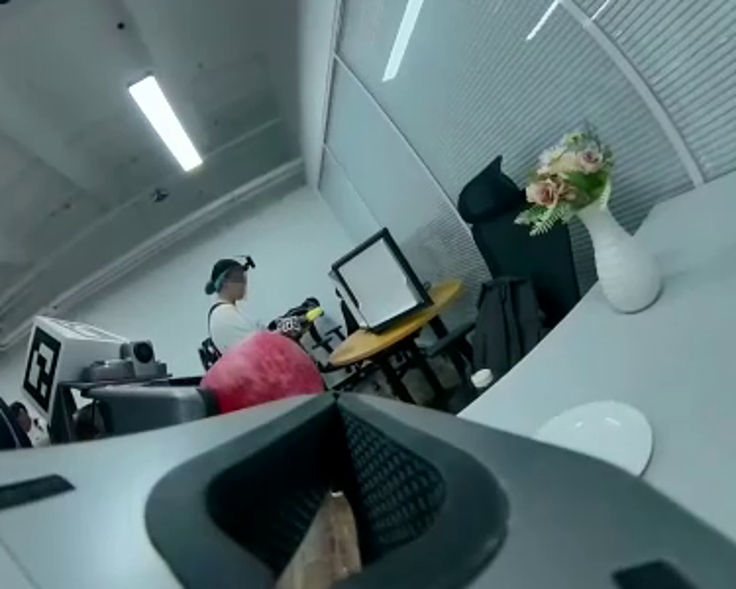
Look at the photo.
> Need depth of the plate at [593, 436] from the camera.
~0.30 meters
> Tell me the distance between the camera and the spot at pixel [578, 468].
~0.06 meters
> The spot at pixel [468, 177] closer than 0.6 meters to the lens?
Nope
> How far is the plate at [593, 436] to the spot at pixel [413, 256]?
~2.26 meters
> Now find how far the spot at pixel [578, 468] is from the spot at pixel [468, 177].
~1.56 meters
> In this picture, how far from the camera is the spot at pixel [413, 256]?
~2.50 meters
